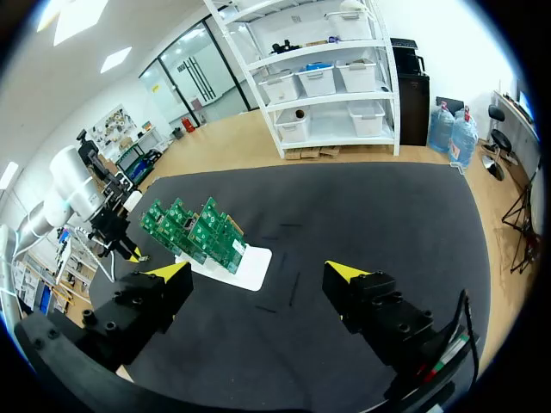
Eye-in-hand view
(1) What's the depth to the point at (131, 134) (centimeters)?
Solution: 329.1 cm.
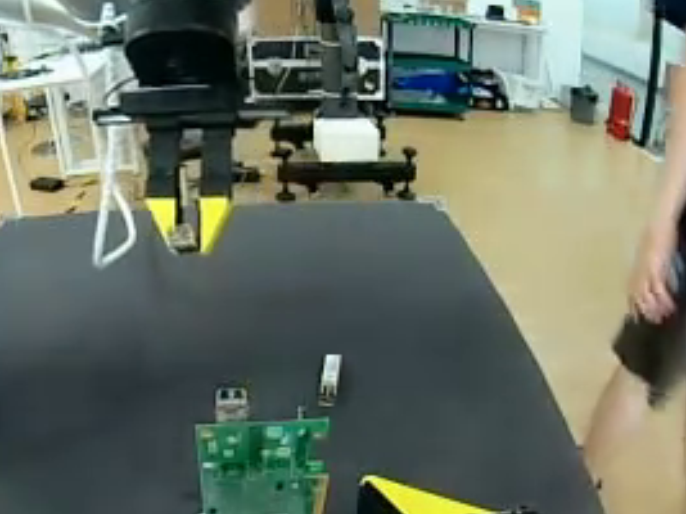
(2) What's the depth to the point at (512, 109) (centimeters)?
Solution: 416.8 cm.
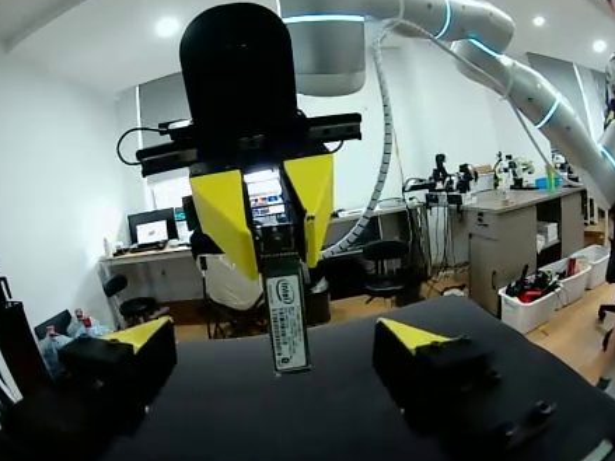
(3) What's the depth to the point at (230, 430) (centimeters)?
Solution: 31.2 cm.
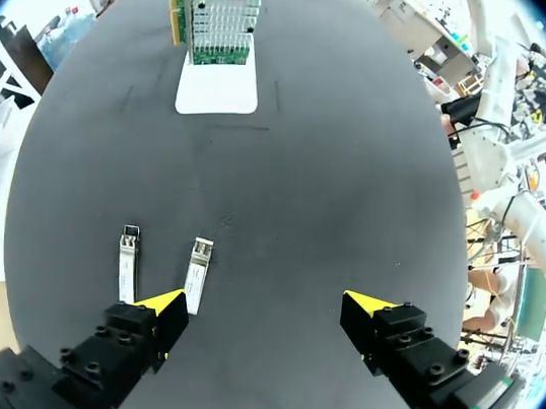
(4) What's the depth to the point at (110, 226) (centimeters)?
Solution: 14.3 cm.
